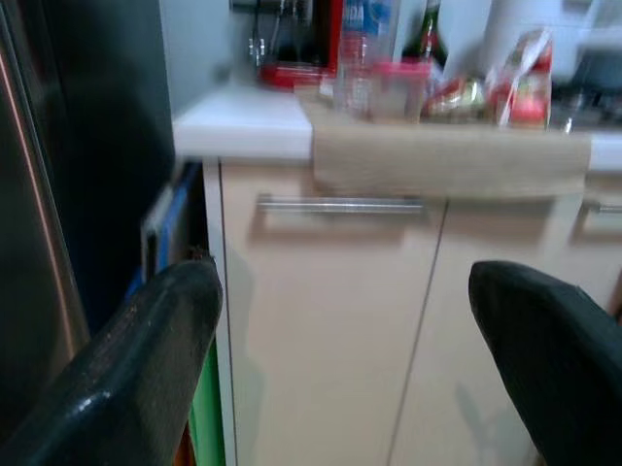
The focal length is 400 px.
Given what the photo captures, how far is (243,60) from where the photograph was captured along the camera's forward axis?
852mm

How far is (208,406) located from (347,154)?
0.431 meters

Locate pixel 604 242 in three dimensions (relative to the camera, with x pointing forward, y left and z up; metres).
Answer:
(0.572, -0.423, -0.011)

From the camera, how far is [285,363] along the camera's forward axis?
1.960ft

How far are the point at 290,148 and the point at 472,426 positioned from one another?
25.61 inches

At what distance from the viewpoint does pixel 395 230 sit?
513 mm

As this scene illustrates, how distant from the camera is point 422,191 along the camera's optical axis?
0.467m

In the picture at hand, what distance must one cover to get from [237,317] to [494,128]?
0.415m

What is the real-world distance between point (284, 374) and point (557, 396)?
0.579 meters

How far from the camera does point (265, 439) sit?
0.677 metres

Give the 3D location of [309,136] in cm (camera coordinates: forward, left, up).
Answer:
(43.2, 0.6, 10.7)

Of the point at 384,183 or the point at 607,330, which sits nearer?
the point at 607,330

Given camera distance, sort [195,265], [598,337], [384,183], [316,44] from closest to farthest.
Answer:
[598,337]
[195,265]
[384,183]
[316,44]

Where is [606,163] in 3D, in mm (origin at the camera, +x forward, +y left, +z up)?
(508, -380, 93)

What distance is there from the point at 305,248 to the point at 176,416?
0.431 meters

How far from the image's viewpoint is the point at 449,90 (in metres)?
0.502

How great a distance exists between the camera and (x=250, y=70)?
2.824 feet

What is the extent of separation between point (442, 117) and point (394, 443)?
23.29 inches

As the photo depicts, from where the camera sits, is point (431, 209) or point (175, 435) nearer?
point (175, 435)

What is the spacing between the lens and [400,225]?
51.1cm

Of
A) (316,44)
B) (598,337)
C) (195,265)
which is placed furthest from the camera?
(316,44)

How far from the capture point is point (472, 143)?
457 mm

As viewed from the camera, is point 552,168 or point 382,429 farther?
point 382,429
